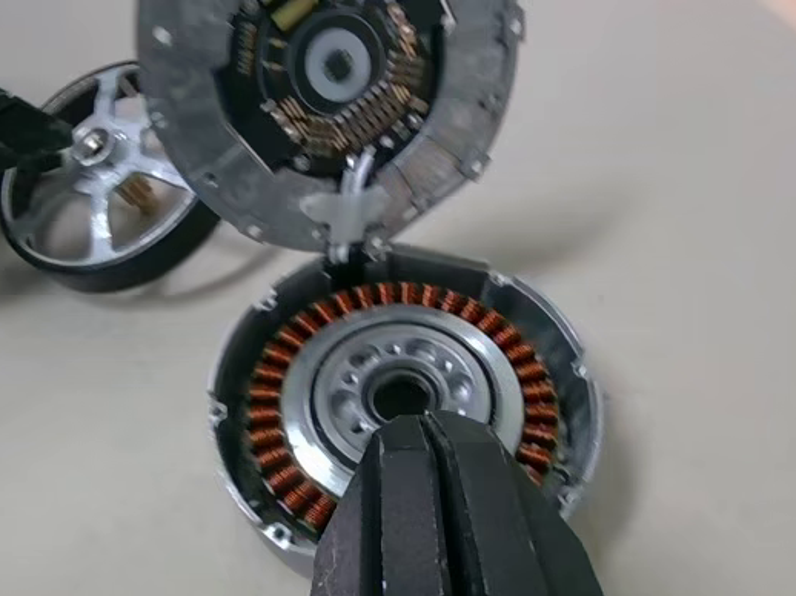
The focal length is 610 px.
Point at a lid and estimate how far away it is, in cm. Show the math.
Location: (321, 122)
Opposite edges: (155, 129), (497, 129)
Apparent size = 497 - 155 = 342 px
Physical size ~ 8.8 cm
Depth = focal length * physical size / apparent size = 610 * 8.8 / 342 = 15.7 cm
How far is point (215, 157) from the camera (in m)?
0.148
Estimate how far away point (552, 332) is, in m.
0.162
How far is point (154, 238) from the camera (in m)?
0.190
